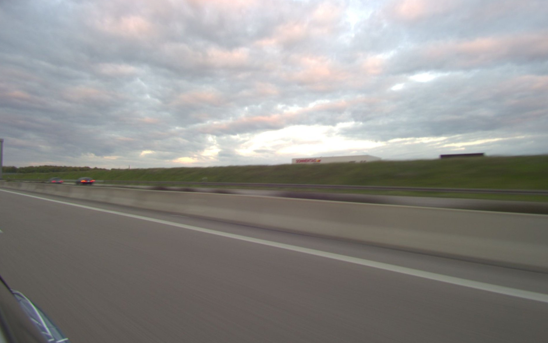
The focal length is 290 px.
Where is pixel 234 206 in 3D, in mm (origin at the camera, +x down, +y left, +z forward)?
(1056, 1222, 8953)

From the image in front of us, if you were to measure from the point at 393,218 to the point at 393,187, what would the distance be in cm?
1912

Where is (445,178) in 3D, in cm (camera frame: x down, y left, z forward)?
(62, -1559, 2670)

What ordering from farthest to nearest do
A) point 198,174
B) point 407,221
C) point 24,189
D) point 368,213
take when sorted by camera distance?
point 198,174
point 24,189
point 368,213
point 407,221

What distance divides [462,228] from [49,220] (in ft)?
38.2

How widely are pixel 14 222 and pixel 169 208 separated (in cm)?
470

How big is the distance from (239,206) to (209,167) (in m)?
45.5

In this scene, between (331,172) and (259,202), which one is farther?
(331,172)

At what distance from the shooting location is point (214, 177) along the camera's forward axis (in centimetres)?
4772

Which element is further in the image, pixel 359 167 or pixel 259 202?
pixel 359 167

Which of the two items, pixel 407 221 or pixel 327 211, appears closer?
pixel 407 221

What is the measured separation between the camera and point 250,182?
41.0 meters

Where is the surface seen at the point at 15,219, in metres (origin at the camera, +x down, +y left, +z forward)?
(1.61, 8.99, 9.93)

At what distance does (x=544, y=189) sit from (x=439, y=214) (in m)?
18.5

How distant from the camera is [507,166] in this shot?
971 inches

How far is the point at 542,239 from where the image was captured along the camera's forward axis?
177 inches

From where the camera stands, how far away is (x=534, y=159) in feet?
79.7

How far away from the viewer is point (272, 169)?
41823 millimetres

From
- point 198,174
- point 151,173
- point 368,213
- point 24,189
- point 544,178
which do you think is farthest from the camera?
point 151,173

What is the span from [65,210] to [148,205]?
363cm

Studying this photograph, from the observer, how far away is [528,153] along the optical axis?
82.9 feet

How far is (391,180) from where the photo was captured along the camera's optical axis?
29462 mm

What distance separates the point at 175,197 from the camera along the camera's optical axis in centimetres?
1117
